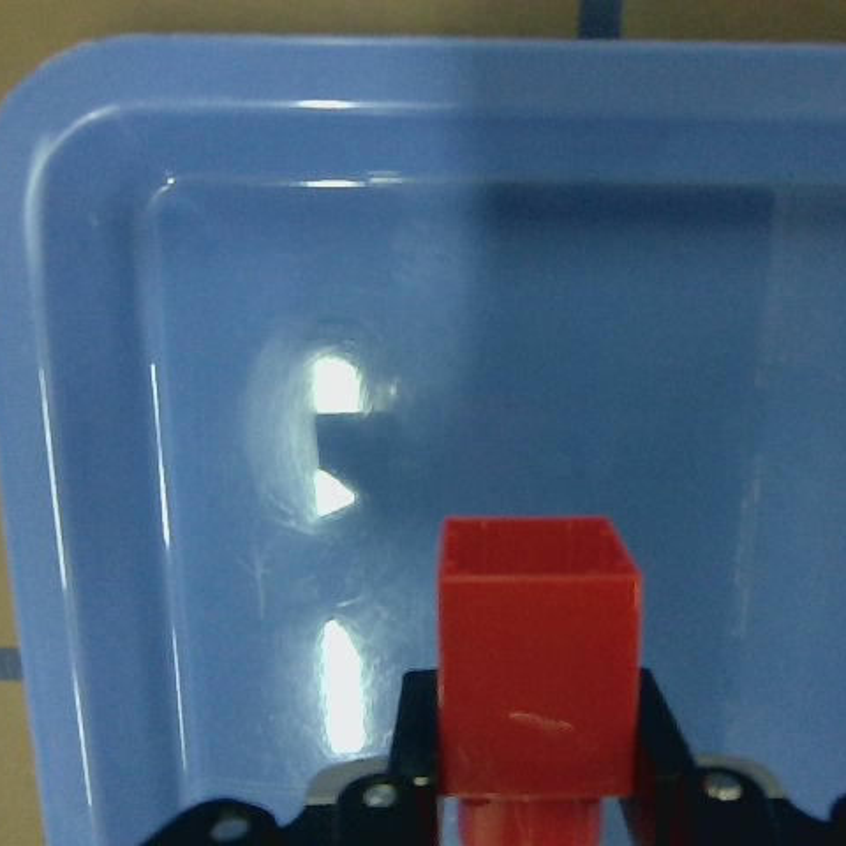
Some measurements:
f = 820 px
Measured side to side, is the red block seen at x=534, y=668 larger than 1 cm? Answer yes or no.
Yes.
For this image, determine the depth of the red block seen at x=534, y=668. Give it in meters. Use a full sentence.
The distance from the camera to the red block seen at x=534, y=668 is 0.125 m.
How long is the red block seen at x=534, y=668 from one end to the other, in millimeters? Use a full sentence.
The actual length of the red block seen at x=534, y=668 is close to 46 mm.
